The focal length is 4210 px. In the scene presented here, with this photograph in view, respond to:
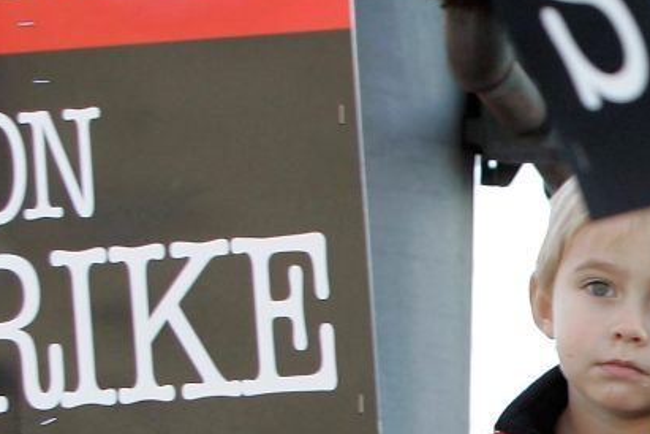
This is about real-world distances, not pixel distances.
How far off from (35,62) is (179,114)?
0.21m

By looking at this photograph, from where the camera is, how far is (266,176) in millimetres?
5649

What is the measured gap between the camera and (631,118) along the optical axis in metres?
4.28

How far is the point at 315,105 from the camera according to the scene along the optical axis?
18.7 feet

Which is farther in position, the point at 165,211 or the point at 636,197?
the point at 165,211

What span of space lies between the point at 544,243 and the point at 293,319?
432mm

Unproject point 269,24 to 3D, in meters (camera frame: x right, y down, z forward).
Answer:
(-0.08, -0.26, 5.72)

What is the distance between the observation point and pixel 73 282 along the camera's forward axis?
561cm

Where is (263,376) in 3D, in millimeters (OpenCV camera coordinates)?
(-82, 211, 5578)

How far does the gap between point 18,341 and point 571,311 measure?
862 millimetres

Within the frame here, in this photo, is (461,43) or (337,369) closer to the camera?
(337,369)

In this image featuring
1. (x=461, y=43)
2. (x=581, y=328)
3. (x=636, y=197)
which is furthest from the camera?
(x=461, y=43)

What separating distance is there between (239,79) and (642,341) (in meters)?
0.89

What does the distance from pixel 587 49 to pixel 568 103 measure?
0.19 ft

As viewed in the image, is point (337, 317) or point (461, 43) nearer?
point (337, 317)

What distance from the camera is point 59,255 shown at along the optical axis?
5.62 m

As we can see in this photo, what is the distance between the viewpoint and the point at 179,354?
558cm

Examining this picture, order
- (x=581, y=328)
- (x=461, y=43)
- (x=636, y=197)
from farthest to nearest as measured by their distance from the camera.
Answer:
(x=461, y=43) → (x=581, y=328) → (x=636, y=197)

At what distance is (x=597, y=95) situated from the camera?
4312 mm

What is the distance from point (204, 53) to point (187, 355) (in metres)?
0.43

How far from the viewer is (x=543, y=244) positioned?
532 centimetres

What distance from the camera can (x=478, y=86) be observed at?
7.05 meters

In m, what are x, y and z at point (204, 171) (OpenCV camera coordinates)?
(-0.16, -0.06, 5.64)
